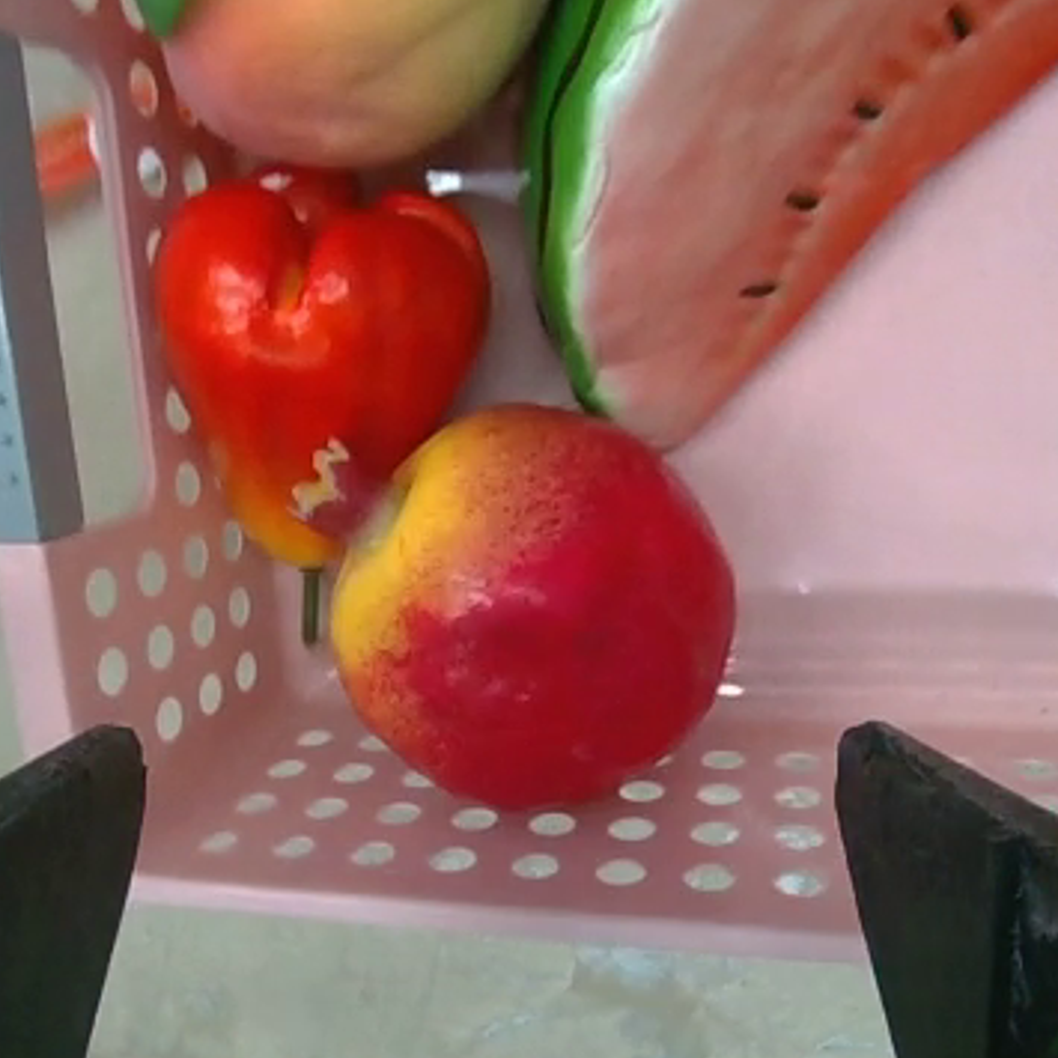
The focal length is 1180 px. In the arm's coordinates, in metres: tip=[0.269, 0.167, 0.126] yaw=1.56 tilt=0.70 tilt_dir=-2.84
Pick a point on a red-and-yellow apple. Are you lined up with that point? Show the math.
Red-and-yellow apple: pixel (534, 606)
Spot straight below the gripper: (551, 670)
Error right in the picture ≈ -0.003 m
Error up in the picture ≈ 0.010 m
Picture right, in the arm's axes = (cos(yaw), sin(yaw)) = (cos(1.56), sin(1.56)) = (0.011, 1.000)
Picture up, in the arm's axes = (-sin(yaw), cos(yaw)) = (-1.000, 0.011)
Move = error right * picture right + error up * picture up = -0.003 * (0.011, 1.000) + 0.010 * (-1.000, 0.011) = (-0.010, -0.003) m
New position = tip + move = (0.269, 0.167) + (-0.010, -0.003) = (0.259, 0.164) m
Length of the move = sqrt((-0.010)^2 + (-0.003)^2) = 0.010 m
Lined up (within 0.02 m)? 0.010 < 0.02, so yes
